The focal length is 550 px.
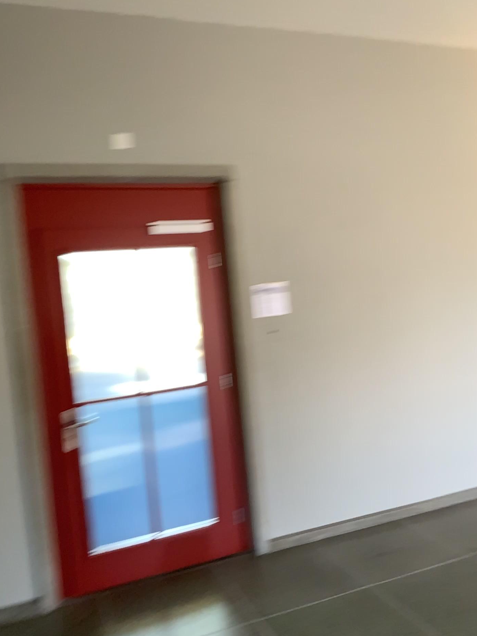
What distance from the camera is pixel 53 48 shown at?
3.07 m

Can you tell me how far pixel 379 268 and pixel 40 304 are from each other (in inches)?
88.4

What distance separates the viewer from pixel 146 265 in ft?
10.9

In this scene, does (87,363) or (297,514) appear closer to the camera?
(87,363)

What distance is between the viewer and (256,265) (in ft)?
11.5

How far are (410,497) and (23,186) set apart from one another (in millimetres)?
3260

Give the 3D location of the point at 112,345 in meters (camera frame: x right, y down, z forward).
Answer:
(-0.75, 0.16, 3.26)

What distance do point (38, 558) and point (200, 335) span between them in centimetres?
155

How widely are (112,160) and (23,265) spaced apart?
0.79 metres

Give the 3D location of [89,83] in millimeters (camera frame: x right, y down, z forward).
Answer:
(-857, -1349, 3145)

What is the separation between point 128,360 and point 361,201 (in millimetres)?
1911

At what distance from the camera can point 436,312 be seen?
13.0ft

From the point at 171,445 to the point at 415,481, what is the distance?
181 cm

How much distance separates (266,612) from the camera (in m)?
2.77

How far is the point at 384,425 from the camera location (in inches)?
152

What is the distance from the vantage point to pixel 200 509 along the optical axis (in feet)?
11.3

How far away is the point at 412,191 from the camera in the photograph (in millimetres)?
3928

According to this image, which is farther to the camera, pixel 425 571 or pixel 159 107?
pixel 159 107

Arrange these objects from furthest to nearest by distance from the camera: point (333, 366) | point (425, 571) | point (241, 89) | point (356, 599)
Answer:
1. point (333, 366)
2. point (241, 89)
3. point (425, 571)
4. point (356, 599)

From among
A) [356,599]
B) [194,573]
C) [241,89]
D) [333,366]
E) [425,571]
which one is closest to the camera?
[356,599]

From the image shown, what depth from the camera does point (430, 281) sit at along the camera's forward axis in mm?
3968

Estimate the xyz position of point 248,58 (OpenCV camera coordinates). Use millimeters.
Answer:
(66, -1661, 3490)

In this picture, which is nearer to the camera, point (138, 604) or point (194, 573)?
point (138, 604)
